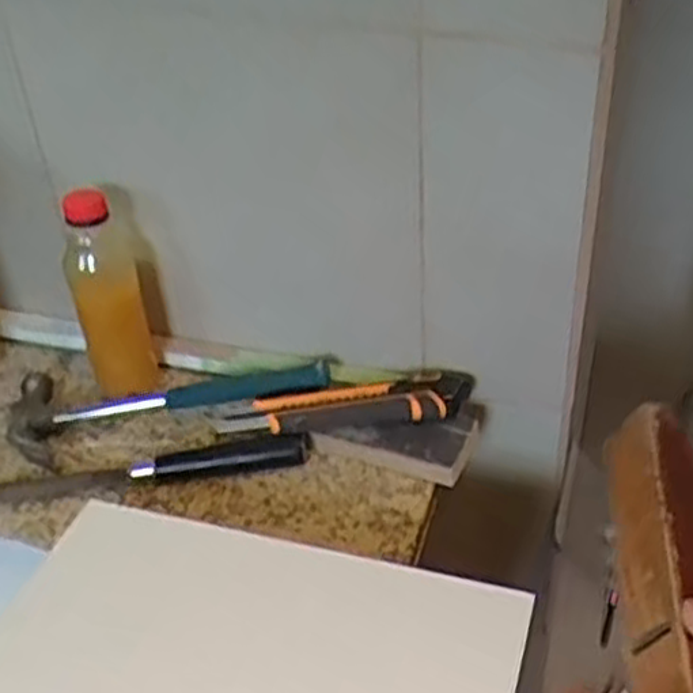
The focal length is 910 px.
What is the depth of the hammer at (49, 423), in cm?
74.6
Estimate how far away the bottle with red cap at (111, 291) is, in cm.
73.3
